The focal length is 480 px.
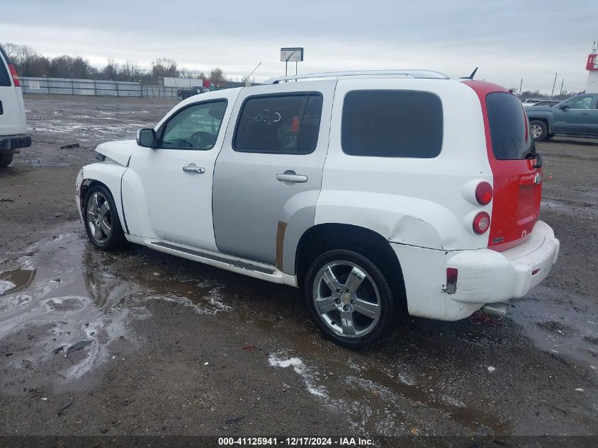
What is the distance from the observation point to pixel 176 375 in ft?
10.7

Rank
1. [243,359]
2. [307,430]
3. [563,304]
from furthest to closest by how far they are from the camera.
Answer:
1. [563,304]
2. [243,359]
3. [307,430]

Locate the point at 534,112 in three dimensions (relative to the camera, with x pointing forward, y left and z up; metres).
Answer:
(17.67, -8.59, 4.05)

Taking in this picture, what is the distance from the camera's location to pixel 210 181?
4274mm

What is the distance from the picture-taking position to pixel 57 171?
10.3 meters

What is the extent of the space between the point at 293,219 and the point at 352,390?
1.30m

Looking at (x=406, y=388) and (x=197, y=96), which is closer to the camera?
(x=406, y=388)

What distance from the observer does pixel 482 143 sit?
3122 millimetres

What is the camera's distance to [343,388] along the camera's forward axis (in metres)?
3.16

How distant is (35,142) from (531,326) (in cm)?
1443

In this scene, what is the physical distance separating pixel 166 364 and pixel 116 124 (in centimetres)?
1884

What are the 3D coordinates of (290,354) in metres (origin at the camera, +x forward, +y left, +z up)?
(3.56, 0.06, -0.96)

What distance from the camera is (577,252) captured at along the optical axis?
599 centimetres

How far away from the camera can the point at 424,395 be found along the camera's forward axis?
313 centimetres

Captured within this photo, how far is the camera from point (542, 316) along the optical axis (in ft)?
14.1

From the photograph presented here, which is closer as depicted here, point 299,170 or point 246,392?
point 246,392

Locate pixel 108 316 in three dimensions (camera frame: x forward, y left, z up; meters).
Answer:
(4.06, 1.60, -0.78)

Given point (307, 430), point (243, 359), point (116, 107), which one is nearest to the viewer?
point (307, 430)

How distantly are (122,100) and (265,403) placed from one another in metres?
51.3

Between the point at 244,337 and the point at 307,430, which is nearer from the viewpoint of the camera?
the point at 307,430

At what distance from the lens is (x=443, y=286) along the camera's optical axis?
3124mm

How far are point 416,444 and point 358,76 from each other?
2598 mm

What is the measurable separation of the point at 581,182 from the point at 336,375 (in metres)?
9.64
